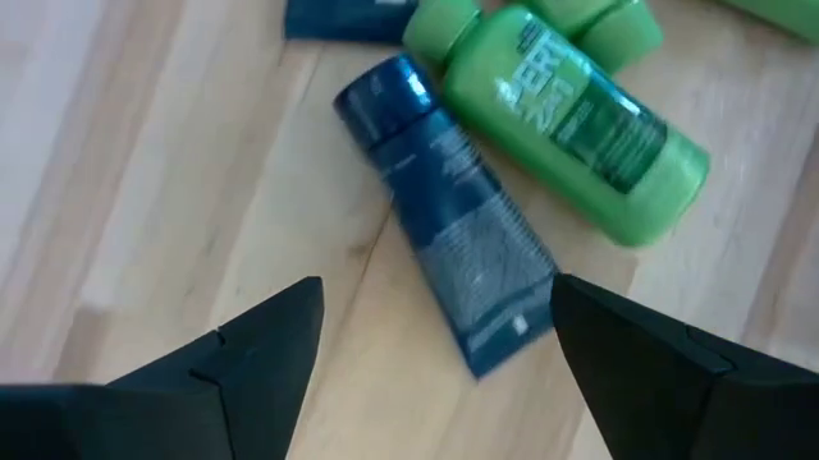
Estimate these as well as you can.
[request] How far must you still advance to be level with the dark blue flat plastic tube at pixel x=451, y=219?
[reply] It's 0.021 m.
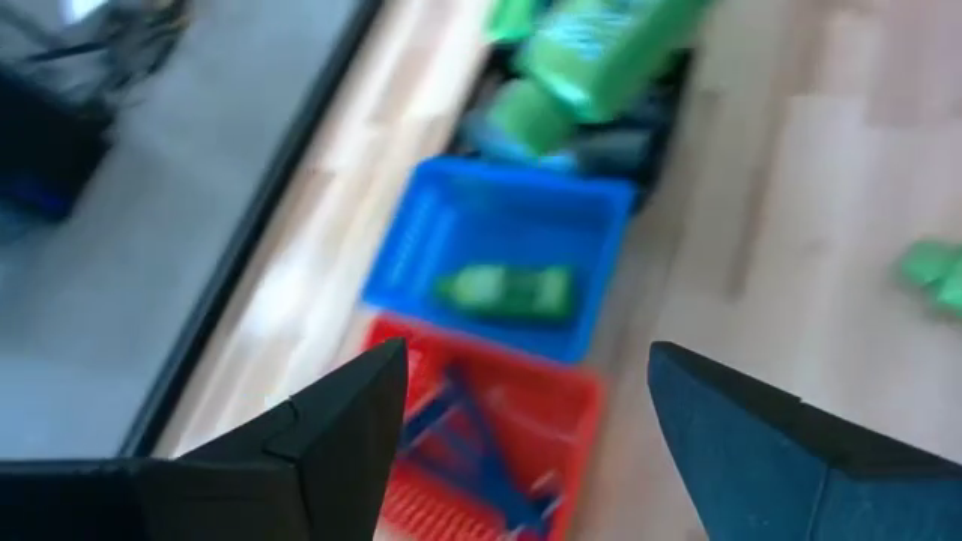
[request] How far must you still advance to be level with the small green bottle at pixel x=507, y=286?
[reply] It's 0.203 m.
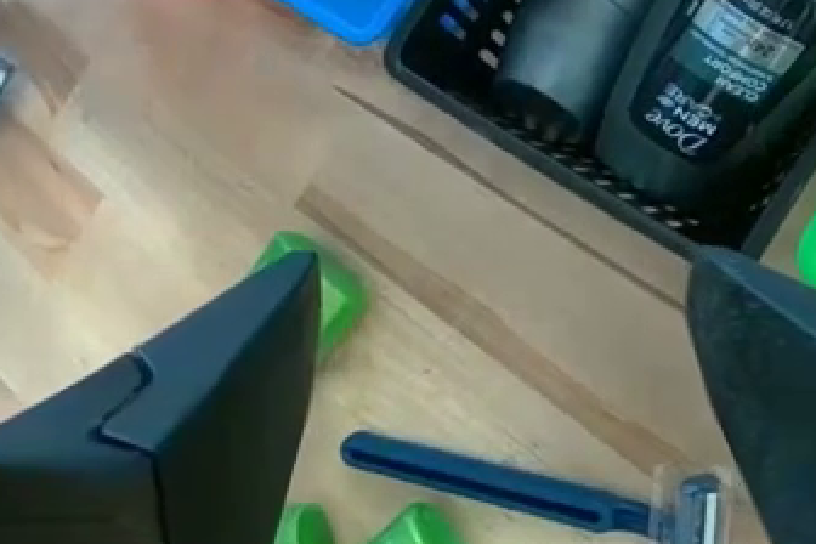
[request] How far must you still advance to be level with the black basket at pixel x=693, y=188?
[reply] It's 0.092 m.
